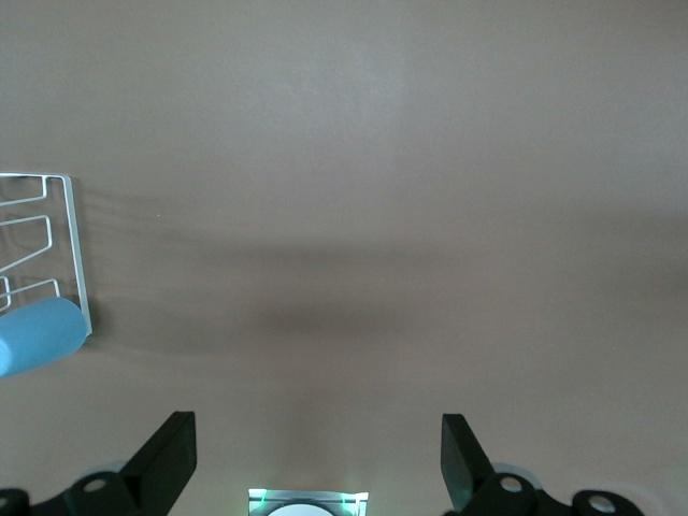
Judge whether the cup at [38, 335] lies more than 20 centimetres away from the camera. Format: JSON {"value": true}
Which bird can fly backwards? The hummingbird
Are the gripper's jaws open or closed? The jaws are wide open with nothing held between them.
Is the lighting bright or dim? Dim
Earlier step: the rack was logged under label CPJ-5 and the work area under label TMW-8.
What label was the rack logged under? The rack was logged under label CPJ-5.
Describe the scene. A plain greyish-beige surface with soft shadows fills most of the view. At the left edge there is a white wire rack with a light-blue, rounded cylindrical object against it. Two black gripper fingers reach in from the bottom, with a small device showing greenish glints between them.
